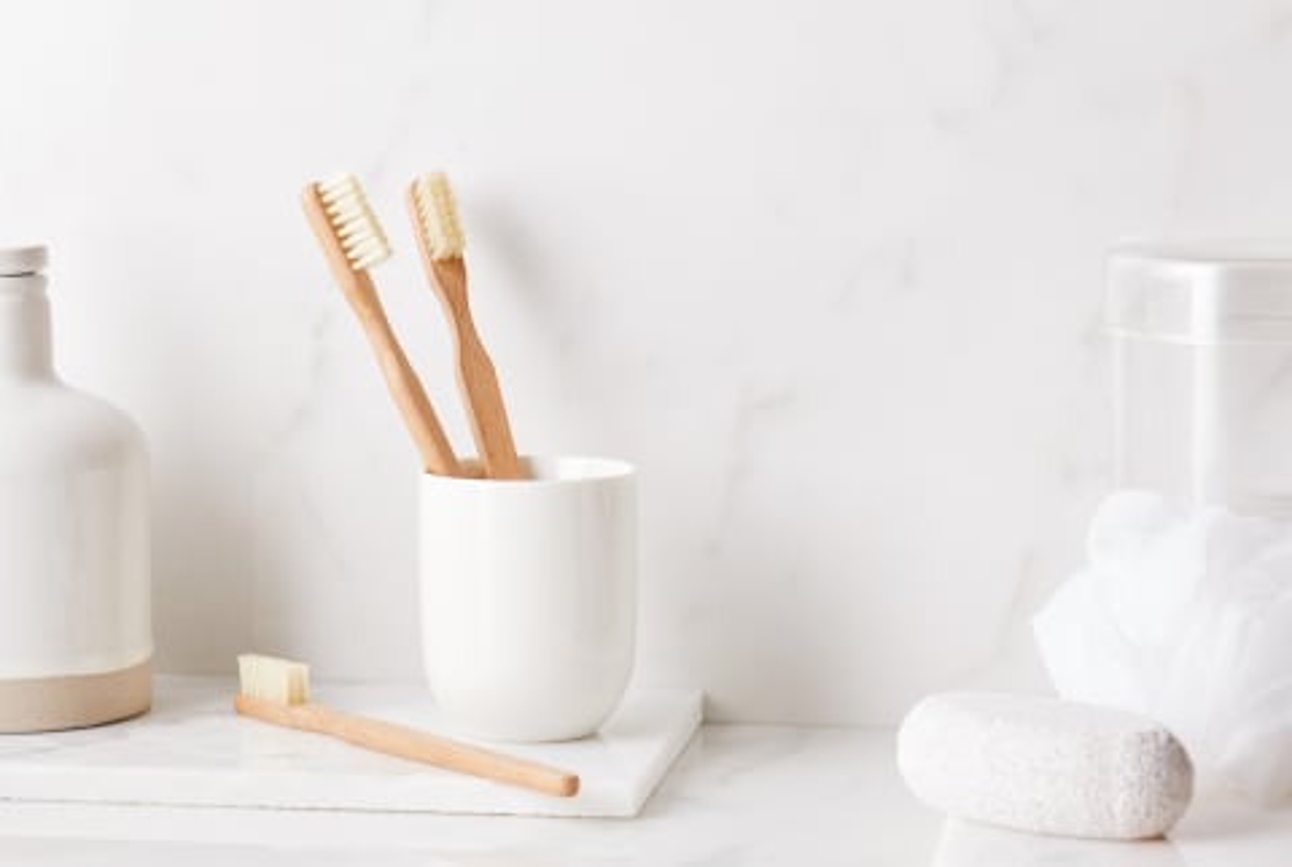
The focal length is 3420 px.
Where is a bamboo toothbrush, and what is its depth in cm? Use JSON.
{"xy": [388, 739], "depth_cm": 113.9}
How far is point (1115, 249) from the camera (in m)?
1.176
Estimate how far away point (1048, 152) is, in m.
1.179
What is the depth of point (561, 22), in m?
1.205
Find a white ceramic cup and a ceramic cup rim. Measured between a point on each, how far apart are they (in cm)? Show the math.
White ceramic cup: at (531, 596), depth ≈ 112.7 cm
Ceramic cup rim: at (545, 472), depth ≈ 119.4 cm
Difference across the image ≈ 4.0 cm
Depth difference = 119.4 - 112.7 = 6.7 cm
Distance = sqrt(difference across the image^2 + depth difference^2) = sqrt(4.0^2 + 6.7^2) = 7.8 cm
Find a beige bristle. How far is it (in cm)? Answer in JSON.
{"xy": [353, 222], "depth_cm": 118.8}
